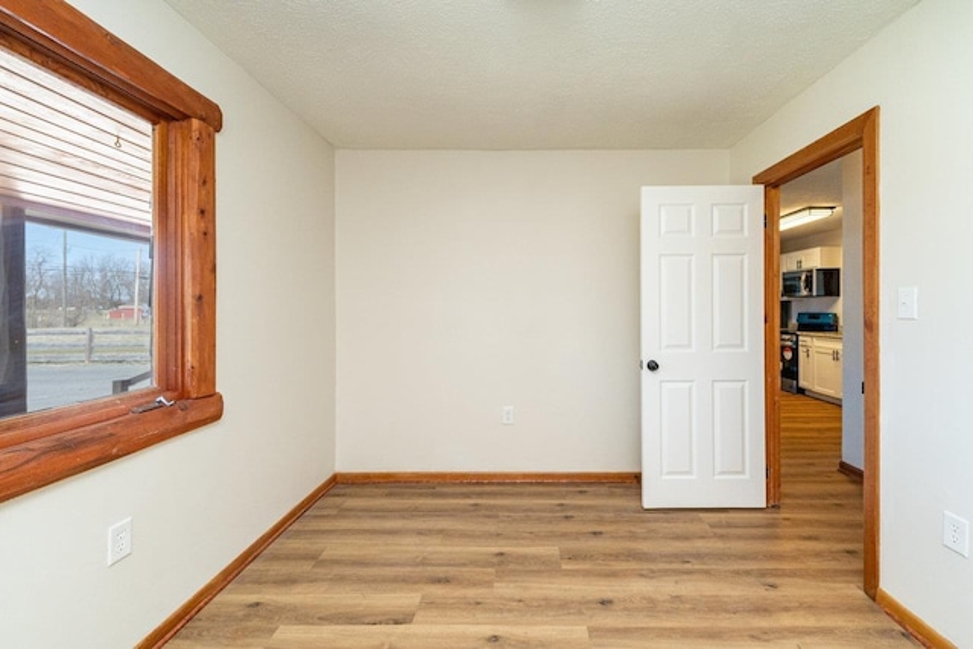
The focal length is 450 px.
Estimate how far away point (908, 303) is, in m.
1.770
